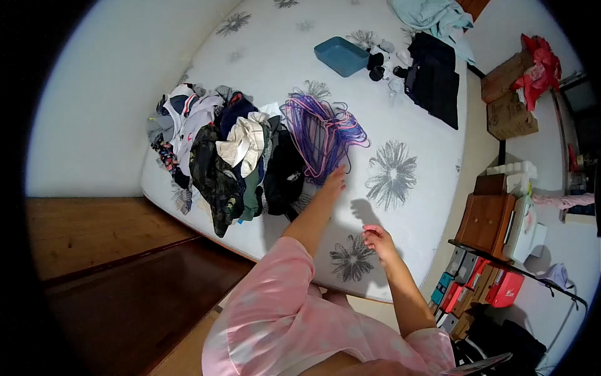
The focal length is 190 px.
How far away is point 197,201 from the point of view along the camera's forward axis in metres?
0.802

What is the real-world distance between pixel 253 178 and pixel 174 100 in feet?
2.148

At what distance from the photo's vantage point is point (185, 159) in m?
0.719

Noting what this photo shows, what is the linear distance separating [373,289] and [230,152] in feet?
2.742

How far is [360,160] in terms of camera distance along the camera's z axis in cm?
83.1

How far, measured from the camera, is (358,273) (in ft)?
2.671

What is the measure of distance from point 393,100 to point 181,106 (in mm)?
1058

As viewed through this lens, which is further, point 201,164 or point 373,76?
point 373,76

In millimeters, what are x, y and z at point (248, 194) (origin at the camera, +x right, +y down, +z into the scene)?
(-248, 0, 653)

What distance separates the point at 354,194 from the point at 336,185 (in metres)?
0.249

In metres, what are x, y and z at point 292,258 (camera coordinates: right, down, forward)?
(-0.048, 0.121, 0.347)

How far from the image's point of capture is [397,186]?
0.827m

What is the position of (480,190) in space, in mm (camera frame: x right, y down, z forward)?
(1384, -32, 1197)

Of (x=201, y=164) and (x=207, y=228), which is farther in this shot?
(x=207, y=228)

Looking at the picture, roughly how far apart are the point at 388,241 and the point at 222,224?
0.531 meters

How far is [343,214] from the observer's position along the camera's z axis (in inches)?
32.64

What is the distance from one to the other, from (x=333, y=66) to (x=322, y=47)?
13.4 cm

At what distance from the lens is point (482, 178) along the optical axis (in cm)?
124.2

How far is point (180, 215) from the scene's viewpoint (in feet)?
2.755

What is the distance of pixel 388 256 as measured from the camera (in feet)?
1.485
